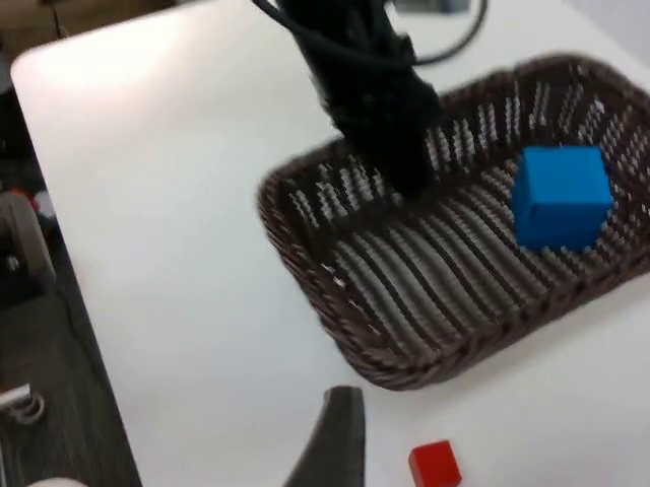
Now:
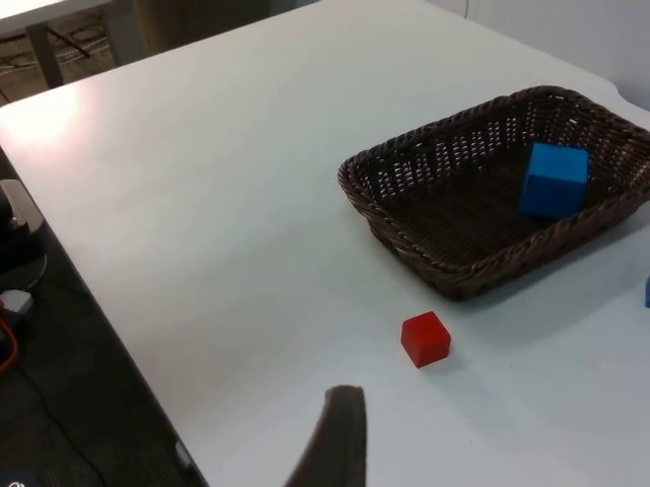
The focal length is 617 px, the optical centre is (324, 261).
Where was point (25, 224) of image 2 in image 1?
[24, 264]
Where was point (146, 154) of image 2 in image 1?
[175, 151]
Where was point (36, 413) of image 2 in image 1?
[60, 328]
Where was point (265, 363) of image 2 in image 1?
[258, 459]
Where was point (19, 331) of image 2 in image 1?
[53, 239]
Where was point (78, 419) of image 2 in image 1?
hidden
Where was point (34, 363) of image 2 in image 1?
[63, 275]
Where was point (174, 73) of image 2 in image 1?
[221, 39]
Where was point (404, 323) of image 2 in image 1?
[413, 452]
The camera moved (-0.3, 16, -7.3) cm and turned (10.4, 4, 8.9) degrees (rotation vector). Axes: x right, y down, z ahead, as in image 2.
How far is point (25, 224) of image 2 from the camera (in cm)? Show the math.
Match in image 1: (24, 264)
Lens distortion: small
Corrected for the turn = (24, 264) rotated by (-10.4, -4, -8.9) degrees = (-26, 433)
Parallax in y = 433 − 224 = 209 px
Pixels from centre = 433 − 261 = 172 px
Depth = (focal length × move down − pixels from centre × move ahead) / parallax = (617 × 16 − 172 × (-7.3)) / 209 = (9872 − (-1255.6)) / 209 = 11127.6 / 209 = 53.2 cm
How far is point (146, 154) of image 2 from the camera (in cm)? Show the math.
Match in image 1: (175, 151)
Lens distortion: small
Corrected for the turn = (175, 151) rotated by (-10.4, -4, -8.9) degrees = (124, 290)
Parallax in y = 290 − 154 = 136 px
Pixels from centre = 290 − 261 = 29 px
Depth = (focal length × move down − pixels from centre × move ahead) / parallax = (617 × 16 − 29 × (-7.3)) / 136 = (9872 − (-211.7)) / 136 = 10083.7 / 136 = 74.1 cm
